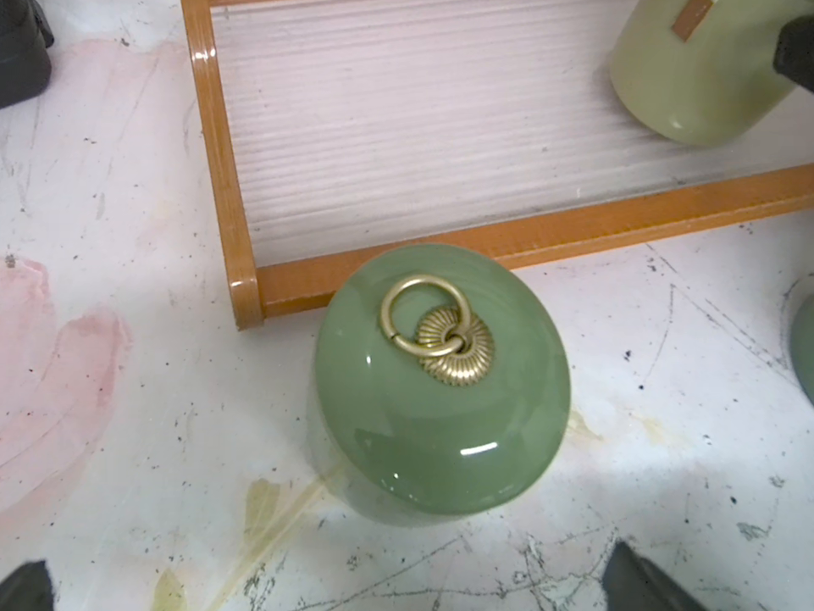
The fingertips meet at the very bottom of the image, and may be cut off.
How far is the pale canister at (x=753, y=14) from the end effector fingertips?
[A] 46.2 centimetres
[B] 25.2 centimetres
B
